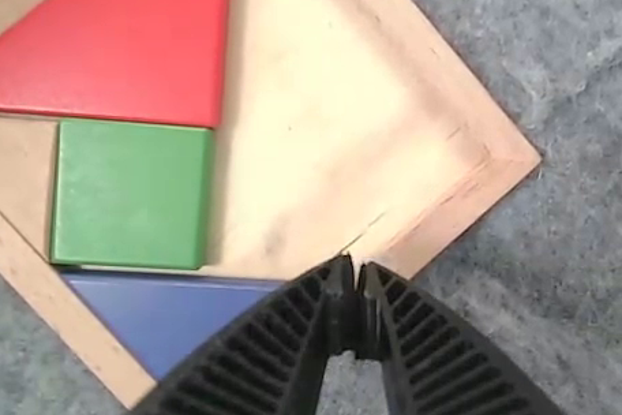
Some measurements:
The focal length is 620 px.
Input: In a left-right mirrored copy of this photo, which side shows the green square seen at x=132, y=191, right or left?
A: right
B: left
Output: A: right
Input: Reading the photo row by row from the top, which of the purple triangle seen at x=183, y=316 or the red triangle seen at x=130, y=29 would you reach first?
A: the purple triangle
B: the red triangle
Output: B: the red triangle
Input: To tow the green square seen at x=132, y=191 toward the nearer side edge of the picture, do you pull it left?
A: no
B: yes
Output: B: yes
